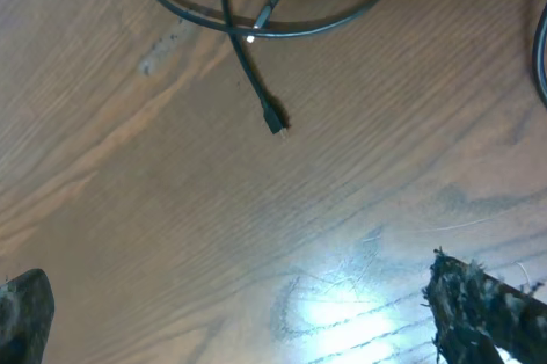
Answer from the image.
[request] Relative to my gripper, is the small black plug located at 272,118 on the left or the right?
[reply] right
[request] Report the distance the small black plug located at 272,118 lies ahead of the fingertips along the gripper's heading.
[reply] 220 millimetres
